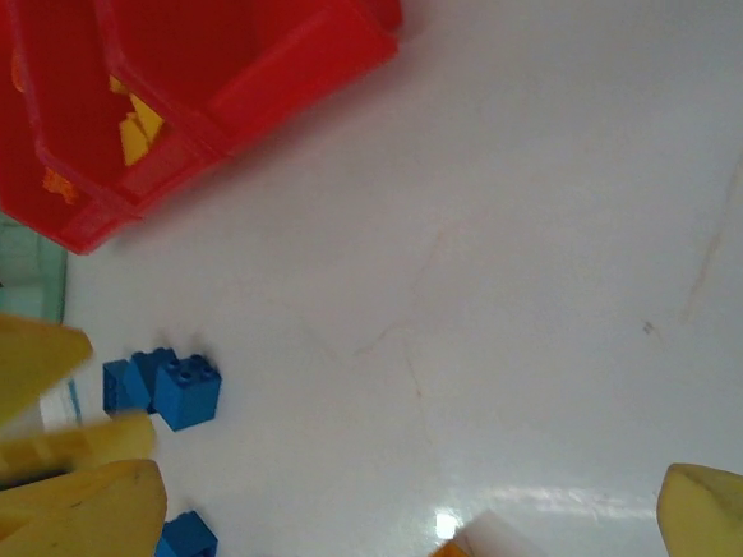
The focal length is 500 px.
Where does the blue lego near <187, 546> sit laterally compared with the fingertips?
left by 17.1cm
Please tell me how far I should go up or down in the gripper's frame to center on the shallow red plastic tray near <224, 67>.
up by 6.7cm
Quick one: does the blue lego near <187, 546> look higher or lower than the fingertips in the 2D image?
lower
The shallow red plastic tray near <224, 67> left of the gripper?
yes
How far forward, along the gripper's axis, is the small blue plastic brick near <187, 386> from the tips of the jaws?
about 20.7cm
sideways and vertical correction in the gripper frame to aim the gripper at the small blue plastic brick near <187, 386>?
left by 15.1cm, down by 12.8cm
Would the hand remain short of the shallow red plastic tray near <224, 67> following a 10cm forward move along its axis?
yes
